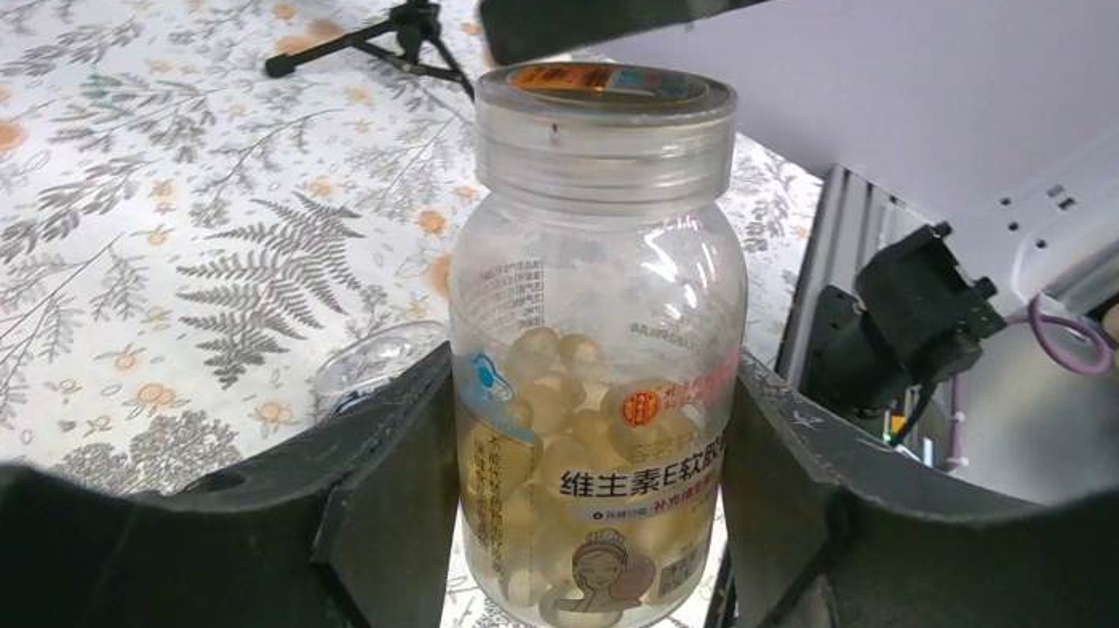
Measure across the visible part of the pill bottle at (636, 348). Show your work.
Physical size ≈ 4.7 cm
Edges: (451, 348), (740, 348)
Apparent size = 740 - 451 = 289 px
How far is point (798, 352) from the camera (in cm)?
54.9
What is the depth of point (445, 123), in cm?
58.3
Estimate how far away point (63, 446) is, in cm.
33.1
